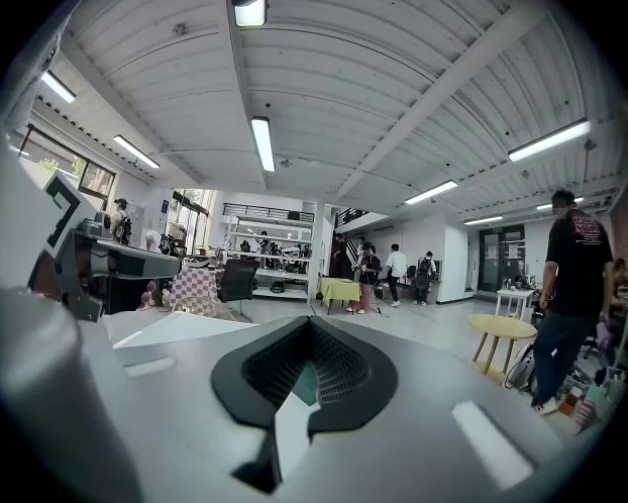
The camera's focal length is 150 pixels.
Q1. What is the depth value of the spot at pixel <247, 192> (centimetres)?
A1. Depth: 384.2 centimetres.

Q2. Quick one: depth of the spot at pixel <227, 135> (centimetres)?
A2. Close to 197.0 centimetres.

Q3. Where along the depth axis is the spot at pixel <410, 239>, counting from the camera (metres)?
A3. The camera is 4.871 metres from the spot at pixel <410, 239>.

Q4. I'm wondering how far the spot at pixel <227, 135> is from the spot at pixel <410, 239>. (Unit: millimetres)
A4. ~5850 millimetres

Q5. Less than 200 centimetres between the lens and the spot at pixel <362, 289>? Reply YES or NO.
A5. NO

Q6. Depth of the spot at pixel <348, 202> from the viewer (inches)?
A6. Somewhere near 169.7 inches.

